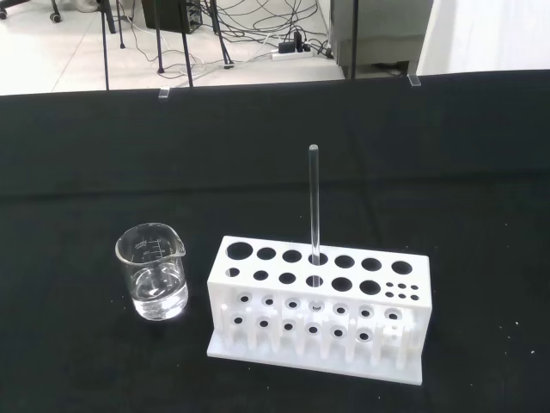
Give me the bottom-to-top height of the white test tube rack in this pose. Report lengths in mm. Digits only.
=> 89
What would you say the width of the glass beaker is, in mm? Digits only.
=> 61
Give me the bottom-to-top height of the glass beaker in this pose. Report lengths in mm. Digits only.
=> 99
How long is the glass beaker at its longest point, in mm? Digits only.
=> 114
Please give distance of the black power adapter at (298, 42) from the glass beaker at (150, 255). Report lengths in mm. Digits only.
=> 2478
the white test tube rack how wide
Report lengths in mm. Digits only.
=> 131
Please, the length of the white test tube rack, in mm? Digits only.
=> 225
